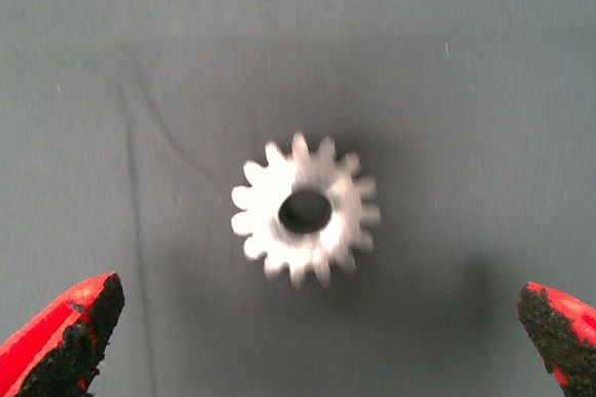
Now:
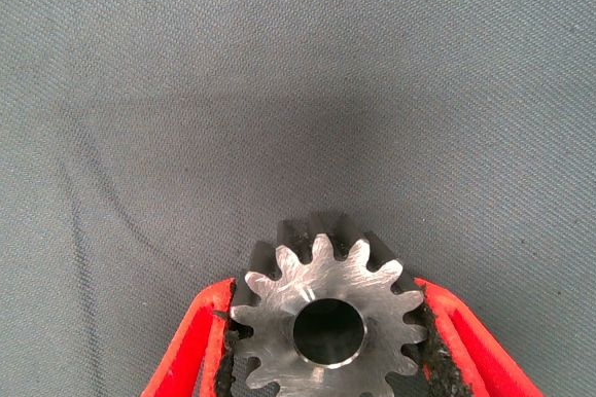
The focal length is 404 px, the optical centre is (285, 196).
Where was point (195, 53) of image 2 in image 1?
[224, 4]
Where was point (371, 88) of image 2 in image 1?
[359, 32]
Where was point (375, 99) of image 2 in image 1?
[363, 40]
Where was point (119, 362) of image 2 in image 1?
[158, 249]
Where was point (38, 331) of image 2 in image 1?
[97, 222]
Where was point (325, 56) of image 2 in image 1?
[324, 6]
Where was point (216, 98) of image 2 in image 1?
[239, 38]
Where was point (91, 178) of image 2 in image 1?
[142, 100]
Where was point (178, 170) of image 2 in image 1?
[209, 95]
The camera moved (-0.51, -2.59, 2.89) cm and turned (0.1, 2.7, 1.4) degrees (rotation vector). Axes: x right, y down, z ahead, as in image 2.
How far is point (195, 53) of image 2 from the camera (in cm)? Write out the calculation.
Match in image 1: (224, 4)
Lens distortion: small
Corrected for the turn = (224, 4) rotated by (-0.1, -2.7, -1.4) degrees = (200, 5)
Shift in y = 5 − 53 = -48 px
Pixels from centre = 5 − 196 = -191 px
Depth = (focal length × move down − pixels from centre × move ahead) ÷ shift = (404 × (-2.59) − (-191) × 2.89) ÷ (-48) = (-1046.36 − (-551.99)) ÷ (-48) = -494.37 ÷ (-48) = 10.3 cm
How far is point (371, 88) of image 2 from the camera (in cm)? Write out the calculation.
Match in image 1: (359, 32)
Lens distortion: small
Corrected for the turn = (359, 32) rotated by (-0.1, -2.7, -1.4) degrees = (335, 32)
Shift in y = 32 − 88 = -56 px
Pixels from centre = 32 − 196 = -164 px
Depth = (focal length × move down − pixels from centre × move ahead) ÷ shift = (404 × (-2.59) − (-164) × 2.89) ÷ (-56) = (-1046.36 − (-473.96)) ÷ (-56) = -572.4 ÷ (-56) = 10.2 cm
